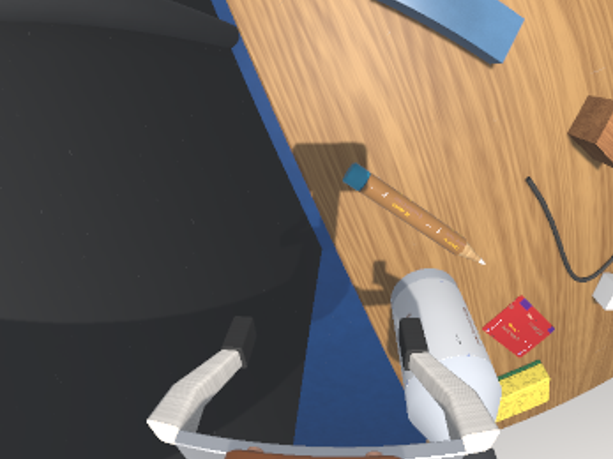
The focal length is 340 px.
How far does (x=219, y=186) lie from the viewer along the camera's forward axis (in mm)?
665

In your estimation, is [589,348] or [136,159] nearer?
[589,348]

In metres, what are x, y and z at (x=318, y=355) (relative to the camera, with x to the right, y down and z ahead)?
(0.048, 0.594, 1.502)

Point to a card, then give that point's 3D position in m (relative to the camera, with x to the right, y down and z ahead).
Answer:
(518, 327), at (0.219, 0.107, 0.292)

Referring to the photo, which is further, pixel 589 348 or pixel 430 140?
pixel 589 348

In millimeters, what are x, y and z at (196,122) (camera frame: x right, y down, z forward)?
(-230, -216, 645)

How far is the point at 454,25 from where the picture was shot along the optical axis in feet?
0.559

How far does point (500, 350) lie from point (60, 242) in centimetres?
48.2

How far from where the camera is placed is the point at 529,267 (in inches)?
10.32

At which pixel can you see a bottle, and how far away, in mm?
[456, 352], 184 mm

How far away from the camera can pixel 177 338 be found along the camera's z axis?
409 millimetres

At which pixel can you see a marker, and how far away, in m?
(408,212), 0.237 m

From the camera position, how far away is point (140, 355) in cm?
33.9

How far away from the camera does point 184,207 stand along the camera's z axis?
1.730 ft

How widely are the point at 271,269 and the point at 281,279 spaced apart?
0.167ft

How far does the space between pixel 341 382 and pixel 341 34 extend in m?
1.651

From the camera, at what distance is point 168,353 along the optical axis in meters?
0.382

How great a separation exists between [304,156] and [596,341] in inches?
16.58

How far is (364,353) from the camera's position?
4.814ft

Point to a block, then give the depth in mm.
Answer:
(447, 4), 165 mm

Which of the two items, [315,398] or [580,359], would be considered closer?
[580,359]
